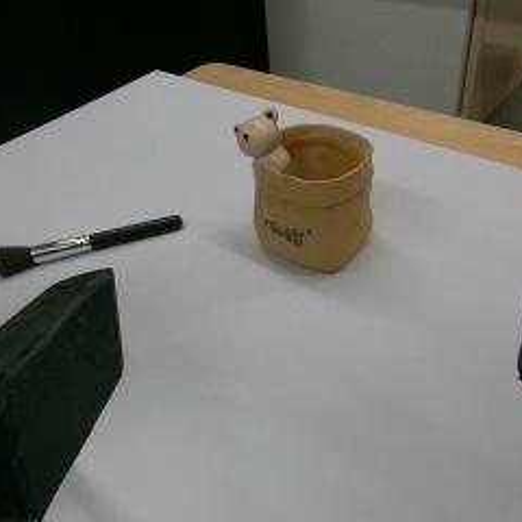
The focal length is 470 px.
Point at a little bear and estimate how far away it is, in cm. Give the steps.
Position in the image: (257, 133)
Endpoints: (254, 115), (266, 164)
Size in the image = √((266 - 254)² + (164 - 115)²) = 50 px
True size ≈ 3.0 cm
Depth = focal length · true size / size in the image = 470 · 3.0 / 50 = 28.2 cm
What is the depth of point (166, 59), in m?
1.396
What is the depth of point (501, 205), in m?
0.363
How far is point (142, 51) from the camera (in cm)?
132.6
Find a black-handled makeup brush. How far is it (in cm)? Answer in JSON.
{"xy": [14, 257], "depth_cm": 36.2}
